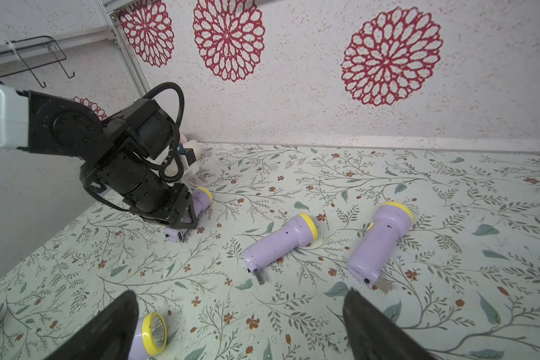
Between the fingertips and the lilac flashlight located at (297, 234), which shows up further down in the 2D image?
the fingertips
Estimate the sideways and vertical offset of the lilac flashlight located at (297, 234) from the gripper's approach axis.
right 85 millimetres, down 123 millimetres
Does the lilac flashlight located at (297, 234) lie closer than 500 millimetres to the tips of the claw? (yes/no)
yes
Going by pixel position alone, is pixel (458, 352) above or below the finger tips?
below
